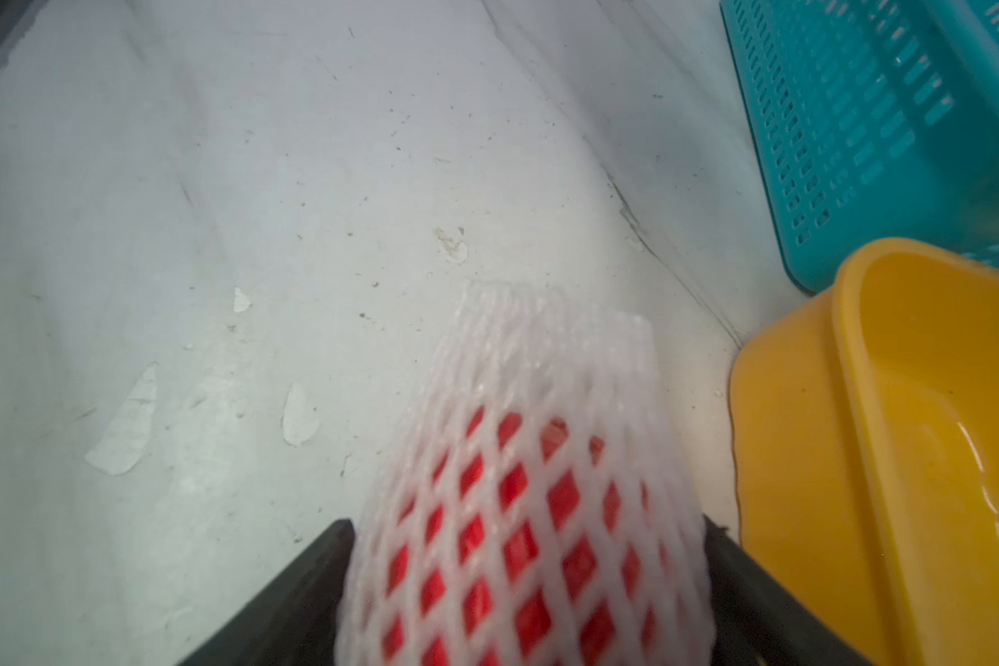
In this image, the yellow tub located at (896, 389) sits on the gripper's right.
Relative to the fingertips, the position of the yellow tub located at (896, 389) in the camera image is higher.
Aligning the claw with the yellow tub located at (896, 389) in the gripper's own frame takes 7.5in right and 1.0in down.
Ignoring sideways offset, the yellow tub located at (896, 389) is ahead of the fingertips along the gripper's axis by 3.7in.
